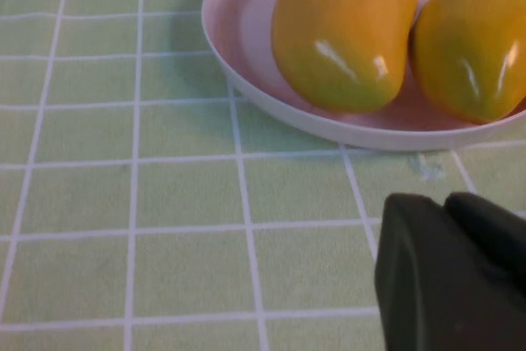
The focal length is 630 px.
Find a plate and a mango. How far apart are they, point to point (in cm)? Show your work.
Plate: at (238, 2), depth ≈ 37.4 cm
Mango: at (345, 2), depth ≈ 27.9 cm
Difference in the image plane ≈ 4.2 cm
Depth difference = 37.4 - 27.9 = 9.5 cm
Total distance = √(difference in the image plane² + depth difference²) = √(4.2² + 9.5²) = 10.4 cm
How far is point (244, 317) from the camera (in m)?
0.231
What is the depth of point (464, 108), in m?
0.267
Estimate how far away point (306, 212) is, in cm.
26.5
